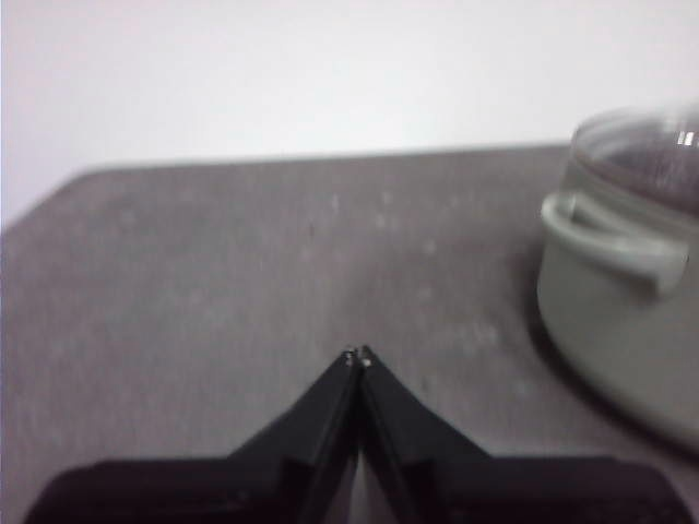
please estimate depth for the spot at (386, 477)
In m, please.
0.086 meters
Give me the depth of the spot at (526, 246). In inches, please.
18.6 inches
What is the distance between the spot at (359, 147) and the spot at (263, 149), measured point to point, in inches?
5.9 inches
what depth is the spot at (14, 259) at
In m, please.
0.479 meters
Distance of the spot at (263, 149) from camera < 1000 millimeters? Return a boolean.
true
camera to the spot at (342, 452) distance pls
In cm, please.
10.0 centimeters
